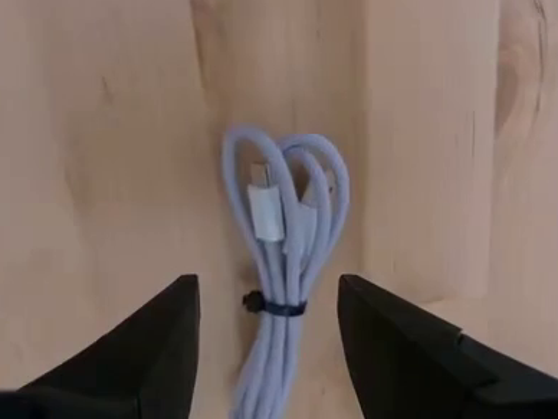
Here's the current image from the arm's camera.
More than 2 inches between the camera and the spot at 71,169?
[1] No
[2] Yes
[2]
Tell me how far into the scene the spot at 501,144 sits, measured from the camera.
[1] 6.2 inches
[2] 11.5 inches
[3] 21.2 inches
[1]
Find the distance between the spot at 150,354 and the spot at 71,169.
[1] 0.7 inches
[2] 1.6 inches
[3] 3.5 inches
[4] 7.7 inches
[3]
Please give distance of the spot at 501,144 from the spot at 420,45.
[1] 3.6 inches
[2] 1.7 inches
[2]
Q: distance between the spot at 238,362 and the spot at 529,349?
[1] 4.3 inches
[2] 2.1 inches
[1]
What's the z-distance of the spot at 420,45 from the camera?
[1] 14.1 inches
[2] 9.0 inches
[3] 5.7 inches
[4] 3.6 inches
[3]
